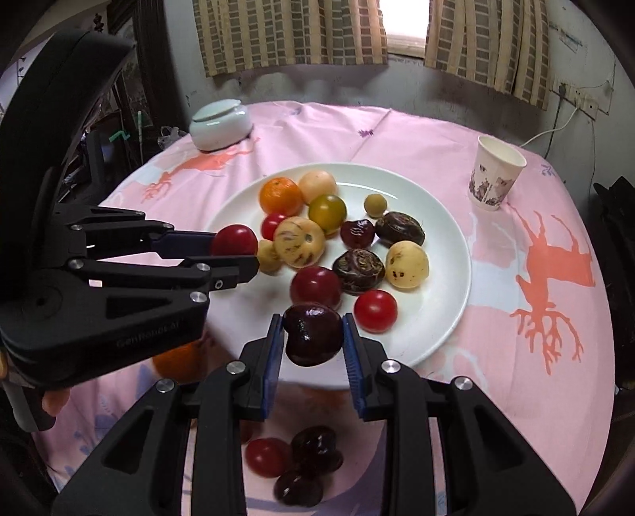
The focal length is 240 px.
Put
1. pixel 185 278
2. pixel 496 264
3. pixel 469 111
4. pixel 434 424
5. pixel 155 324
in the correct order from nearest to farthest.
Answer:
1. pixel 155 324
2. pixel 185 278
3. pixel 434 424
4. pixel 496 264
5. pixel 469 111

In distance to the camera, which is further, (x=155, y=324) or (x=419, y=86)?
(x=419, y=86)

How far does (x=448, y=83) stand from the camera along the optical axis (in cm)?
64.0

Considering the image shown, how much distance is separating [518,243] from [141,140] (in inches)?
76.31

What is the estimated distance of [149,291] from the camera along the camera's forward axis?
2.92 inches

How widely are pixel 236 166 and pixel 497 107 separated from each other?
3.135 feet

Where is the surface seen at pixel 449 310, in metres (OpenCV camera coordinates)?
(0.104, 0.039, 0.165)

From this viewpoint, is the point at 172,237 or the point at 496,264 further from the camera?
the point at 496,264

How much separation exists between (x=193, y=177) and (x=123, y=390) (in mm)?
354

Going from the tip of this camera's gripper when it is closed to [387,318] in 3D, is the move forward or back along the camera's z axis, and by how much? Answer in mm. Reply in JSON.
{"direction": "forward", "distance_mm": 37}

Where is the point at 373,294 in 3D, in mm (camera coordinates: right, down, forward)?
(43, 26, 173)

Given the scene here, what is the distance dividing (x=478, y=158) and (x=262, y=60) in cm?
109.0

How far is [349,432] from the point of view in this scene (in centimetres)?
14.0

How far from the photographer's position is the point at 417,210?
0.25 metres

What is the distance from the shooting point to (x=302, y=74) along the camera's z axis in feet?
2.85

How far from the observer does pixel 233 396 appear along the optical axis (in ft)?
0.21

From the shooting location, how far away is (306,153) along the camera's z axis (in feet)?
1.23

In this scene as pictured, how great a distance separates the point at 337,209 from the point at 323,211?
0.045 ft

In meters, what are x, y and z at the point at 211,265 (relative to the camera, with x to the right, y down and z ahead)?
(-0.054, 0.003, 0.121)

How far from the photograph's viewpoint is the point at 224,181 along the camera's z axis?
352 mm

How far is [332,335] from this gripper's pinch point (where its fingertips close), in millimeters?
20

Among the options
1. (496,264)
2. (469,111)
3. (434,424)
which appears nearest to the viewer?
(434,424)

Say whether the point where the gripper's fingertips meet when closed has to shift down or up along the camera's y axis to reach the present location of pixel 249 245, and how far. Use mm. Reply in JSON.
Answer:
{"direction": "up", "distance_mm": 45}

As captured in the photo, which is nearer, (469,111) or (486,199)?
(486,199)

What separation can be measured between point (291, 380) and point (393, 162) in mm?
325

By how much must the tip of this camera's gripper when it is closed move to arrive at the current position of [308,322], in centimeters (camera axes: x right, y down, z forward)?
(-0.4, -0.7, -1.8)

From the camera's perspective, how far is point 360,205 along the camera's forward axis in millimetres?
273
